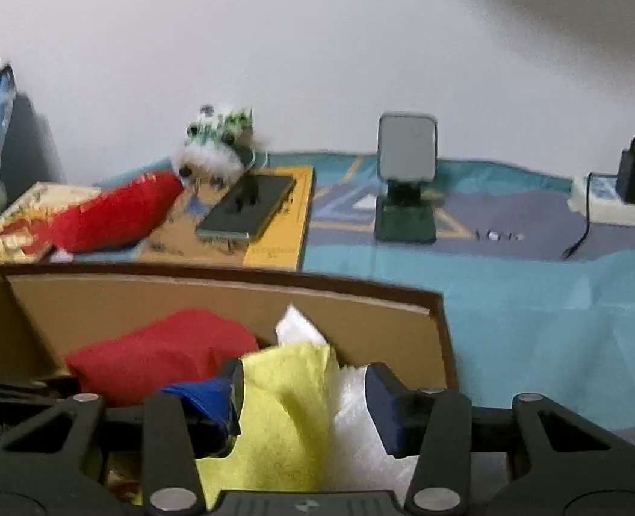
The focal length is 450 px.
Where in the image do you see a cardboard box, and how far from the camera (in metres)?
(219, 289), 0.267 metres

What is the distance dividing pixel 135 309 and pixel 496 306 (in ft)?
0.984

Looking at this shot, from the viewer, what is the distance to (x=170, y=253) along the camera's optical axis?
45.4cm

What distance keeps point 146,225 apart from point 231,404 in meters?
0.429

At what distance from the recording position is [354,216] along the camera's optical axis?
1.742 feet

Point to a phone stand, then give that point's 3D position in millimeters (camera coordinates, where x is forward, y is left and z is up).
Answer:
(404, 192), at (544, -108, 81)

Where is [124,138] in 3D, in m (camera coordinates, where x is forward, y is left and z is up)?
(0.635, 0.299, 0.186)

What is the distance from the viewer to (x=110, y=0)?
0.512 m

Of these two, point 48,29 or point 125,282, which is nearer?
point 125,282

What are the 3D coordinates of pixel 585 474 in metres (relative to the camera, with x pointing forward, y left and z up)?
(0.061, -0.046, -0.037)

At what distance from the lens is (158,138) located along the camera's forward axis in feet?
2.060

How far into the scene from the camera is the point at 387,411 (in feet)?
0.351

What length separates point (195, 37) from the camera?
1.766 feet

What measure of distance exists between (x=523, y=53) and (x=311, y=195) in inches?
13.28

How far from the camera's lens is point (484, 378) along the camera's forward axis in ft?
1.033

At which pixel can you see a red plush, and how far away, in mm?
(115, 219), 477 mm

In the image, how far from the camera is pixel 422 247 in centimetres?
46.9

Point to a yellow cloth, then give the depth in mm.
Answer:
[284,420], 190 mm

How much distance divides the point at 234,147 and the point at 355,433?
1.523ft

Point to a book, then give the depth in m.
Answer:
(275, 228), 0.488 m

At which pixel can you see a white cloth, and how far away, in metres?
[356,439], 0.201 metres

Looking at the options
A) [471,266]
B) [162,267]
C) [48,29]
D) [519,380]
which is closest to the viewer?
[162,267]

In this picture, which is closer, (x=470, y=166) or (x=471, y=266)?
(x=471, y=266)
